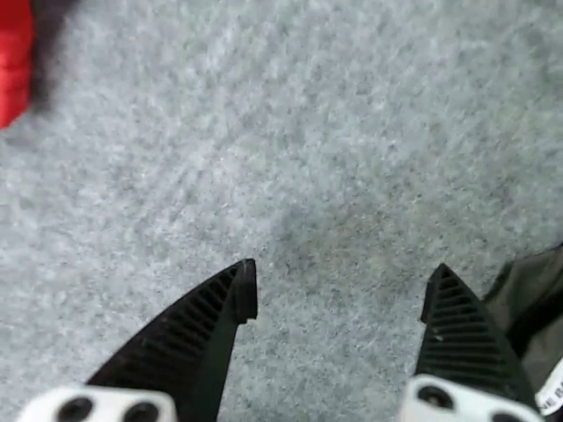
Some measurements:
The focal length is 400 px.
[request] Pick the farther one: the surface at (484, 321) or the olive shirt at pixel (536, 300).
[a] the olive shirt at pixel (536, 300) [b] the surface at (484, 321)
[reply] a
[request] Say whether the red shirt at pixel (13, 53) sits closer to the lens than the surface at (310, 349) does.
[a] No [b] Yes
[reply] b
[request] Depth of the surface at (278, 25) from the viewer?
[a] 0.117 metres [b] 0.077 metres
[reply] a
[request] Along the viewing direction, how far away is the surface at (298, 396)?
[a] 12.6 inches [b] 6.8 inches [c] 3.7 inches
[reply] b
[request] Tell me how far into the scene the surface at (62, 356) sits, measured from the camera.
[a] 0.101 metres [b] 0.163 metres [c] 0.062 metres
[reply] b
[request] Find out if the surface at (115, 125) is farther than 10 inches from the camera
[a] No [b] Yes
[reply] a
